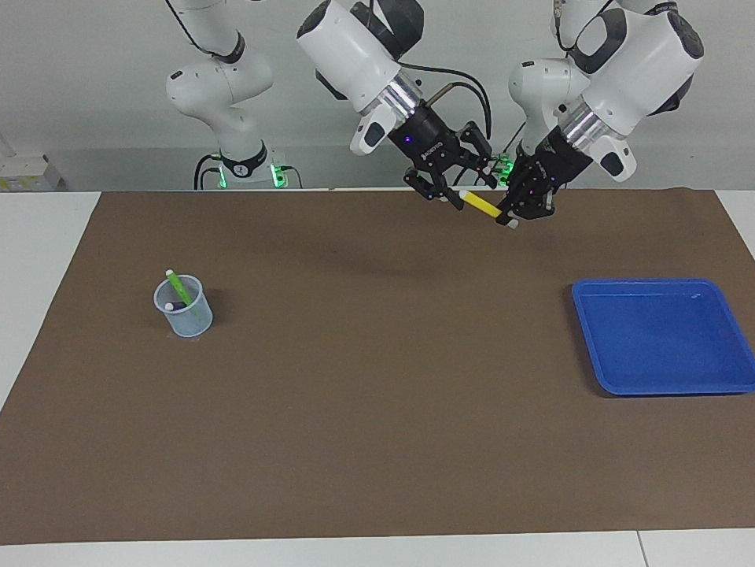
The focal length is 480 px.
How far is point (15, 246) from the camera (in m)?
1.113
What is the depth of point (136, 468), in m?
0.840
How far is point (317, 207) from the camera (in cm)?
120.6
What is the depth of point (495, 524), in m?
0.792
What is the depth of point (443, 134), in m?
0.701
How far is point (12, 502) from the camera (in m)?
0.804
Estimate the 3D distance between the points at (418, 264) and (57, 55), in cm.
140.9
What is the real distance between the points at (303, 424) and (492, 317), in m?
0.442
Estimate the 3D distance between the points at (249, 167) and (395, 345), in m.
0.660
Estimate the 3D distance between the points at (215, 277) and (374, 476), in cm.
55.6
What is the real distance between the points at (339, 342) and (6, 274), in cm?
75.9
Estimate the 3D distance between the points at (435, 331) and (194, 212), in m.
0.663
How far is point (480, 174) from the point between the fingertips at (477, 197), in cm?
5.0
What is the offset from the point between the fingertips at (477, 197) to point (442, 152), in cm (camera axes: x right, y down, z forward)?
-6.2, -5.5, -6.0
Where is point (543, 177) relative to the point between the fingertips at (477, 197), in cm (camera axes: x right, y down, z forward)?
9.1, -2.1, -4.8
